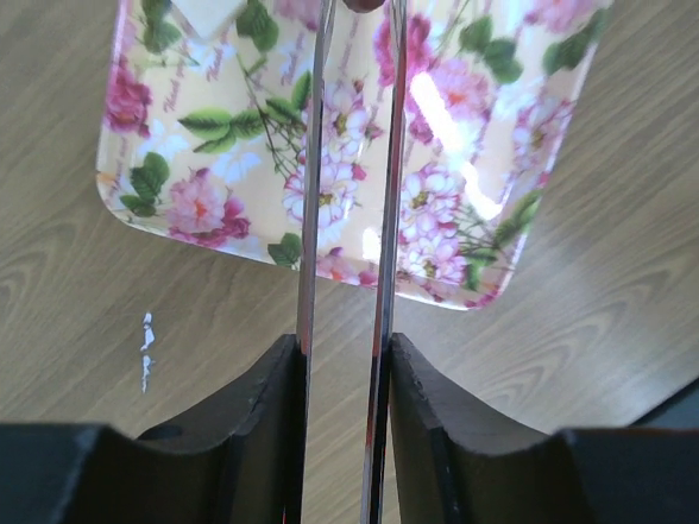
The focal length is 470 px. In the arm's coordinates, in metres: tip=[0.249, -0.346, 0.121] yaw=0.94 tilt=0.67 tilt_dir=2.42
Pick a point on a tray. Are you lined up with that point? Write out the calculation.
Tray: at (202, 145)
Going straight down, the gripper lands at: (331, 279)
Offset right in the image ≈ -0.063 m
Offset up in the image ≈ 0.071 m
Image right, in the arm's axes = (cos(yaw), sin(yaw)) = (cos(0.94), sin(0.94)) = (0.590, 0.808)
Image up, in the arm's axes = (-sin(yaw), cos(yaw)) = (-0.808, 0.590)
Move = offset right · image right + offset up · image up = -0.063 · (0.590, 0.808) + 0.071 · (-0.808, 0.590) = (-0.095, -0.009) m
Goal = tip + move = (0.249, -0.346) + (-0.095, -0.009) = (0.154, -0.355) m
Length of the move = √((-0.095)² + (-0.009)²) = 0.095 m
Lined up (within 0.02 m)? 0.095 ≥ 0.02, so no
